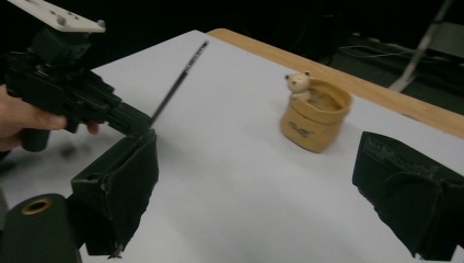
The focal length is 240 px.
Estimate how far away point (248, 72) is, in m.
0.492
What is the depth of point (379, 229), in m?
0.258
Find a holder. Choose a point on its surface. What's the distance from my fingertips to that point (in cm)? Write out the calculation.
Where the fingertips would meet: pixel (250, 149), depth ~ 11.2 cm
Holder: pixel (315, 117), depth ~ 29.5 cm
Ahead = object depth - fingertip depth = 29.5 - 11.2 = 18.3 cm
Right of the fingertips ~ 9.6 cm
Down from the fingertips ~ -2.6 cm
Straight-line distance = sqrt(ahead**2 + right**2 + down**2) = sqrt(18.3**2 + 9.6**2 + (-2.6)**2) = 20.8 cm
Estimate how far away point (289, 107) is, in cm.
32.6
